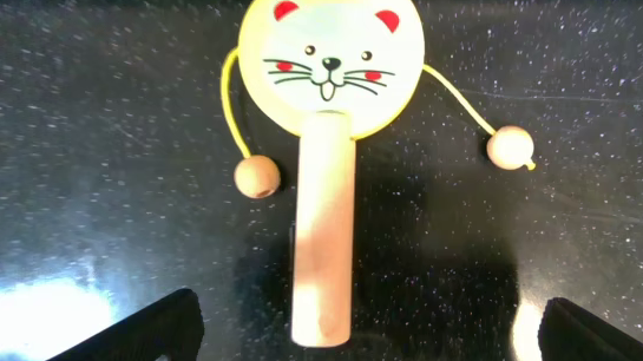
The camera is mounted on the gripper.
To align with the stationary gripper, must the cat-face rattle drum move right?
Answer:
Yes
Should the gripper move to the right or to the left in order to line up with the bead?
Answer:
Left
